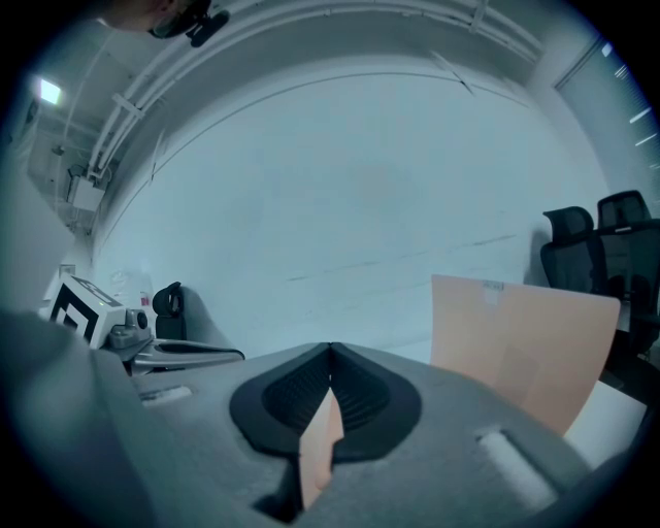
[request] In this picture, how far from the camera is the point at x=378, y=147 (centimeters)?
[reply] 53.8 cm, roughly.
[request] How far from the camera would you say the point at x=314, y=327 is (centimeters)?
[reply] Around 54.1 cm.
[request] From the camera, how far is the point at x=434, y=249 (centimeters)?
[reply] Its depth is about 49.7 cm.
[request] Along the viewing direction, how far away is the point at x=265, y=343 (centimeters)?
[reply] Close to 56.3 cm.
